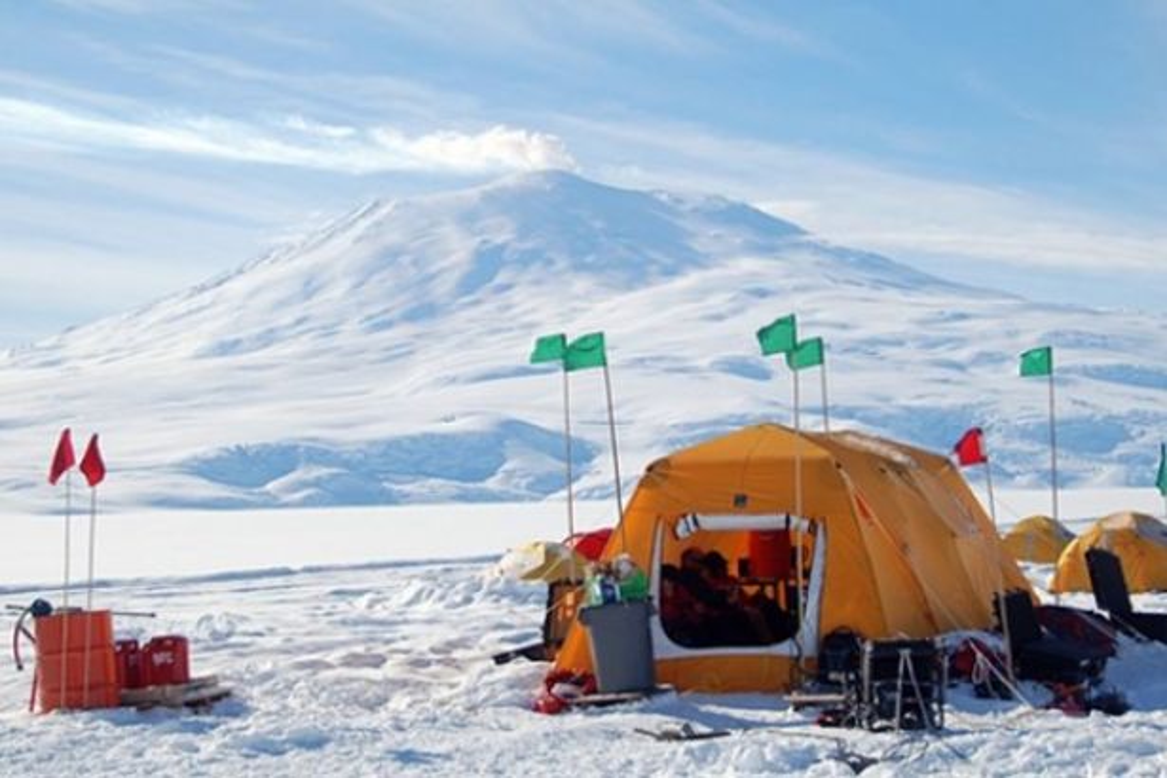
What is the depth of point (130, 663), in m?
13.117
